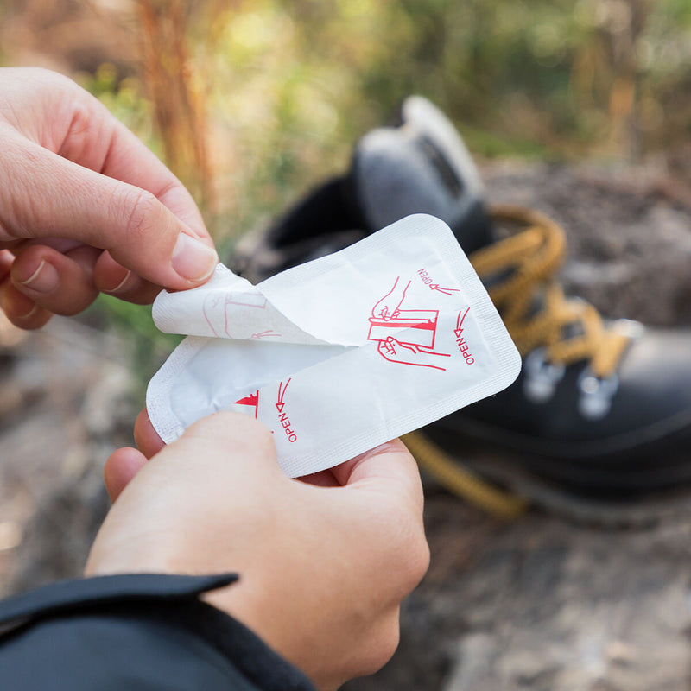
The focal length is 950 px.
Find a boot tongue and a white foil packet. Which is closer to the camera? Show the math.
Boot tongue: pixel (421, 175), depth: about 44.4 cm
White foil packet: pixel (336, 346), depth: about 31.9 cm
Comparison: 31.9 < 44.4
Closer: white foil packet
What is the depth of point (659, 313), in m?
0.58
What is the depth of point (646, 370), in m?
0.49
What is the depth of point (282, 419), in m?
0.32
